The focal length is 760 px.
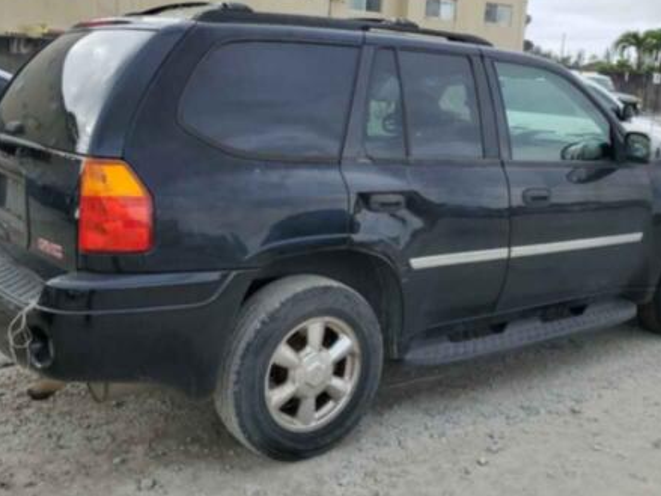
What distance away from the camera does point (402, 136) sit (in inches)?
135

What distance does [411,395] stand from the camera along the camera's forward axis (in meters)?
3.96

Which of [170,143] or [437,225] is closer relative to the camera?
[170,143]

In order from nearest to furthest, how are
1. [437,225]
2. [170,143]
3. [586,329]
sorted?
[170,143]
[437,225]
[586,329]

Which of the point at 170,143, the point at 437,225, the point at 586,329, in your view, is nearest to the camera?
the point at 170,143

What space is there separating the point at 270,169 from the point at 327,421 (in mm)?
1101

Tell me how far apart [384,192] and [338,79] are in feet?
1.74

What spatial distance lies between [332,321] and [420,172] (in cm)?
80

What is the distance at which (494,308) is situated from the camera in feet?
12.6

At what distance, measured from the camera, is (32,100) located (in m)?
3.36

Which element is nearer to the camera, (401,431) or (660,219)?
(401,431)

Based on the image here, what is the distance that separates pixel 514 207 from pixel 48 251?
2150 mm

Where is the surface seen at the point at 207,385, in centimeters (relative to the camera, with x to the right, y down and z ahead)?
(-48, 53, 298)

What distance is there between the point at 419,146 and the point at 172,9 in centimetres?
136

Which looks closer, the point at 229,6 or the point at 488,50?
the point at 229,6

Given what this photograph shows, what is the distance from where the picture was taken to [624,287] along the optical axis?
4.48 metres

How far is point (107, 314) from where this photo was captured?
271 centimetres

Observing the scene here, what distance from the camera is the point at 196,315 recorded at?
286 centimetres

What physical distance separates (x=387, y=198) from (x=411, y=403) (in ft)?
3.85

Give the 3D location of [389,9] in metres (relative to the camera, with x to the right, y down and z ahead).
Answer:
(2.36, -9.54, 30.05)

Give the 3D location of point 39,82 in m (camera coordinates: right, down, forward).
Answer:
(-1.30, -0.74, 3.41)

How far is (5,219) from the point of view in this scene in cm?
341

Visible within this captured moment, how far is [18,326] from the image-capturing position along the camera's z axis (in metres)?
2.85
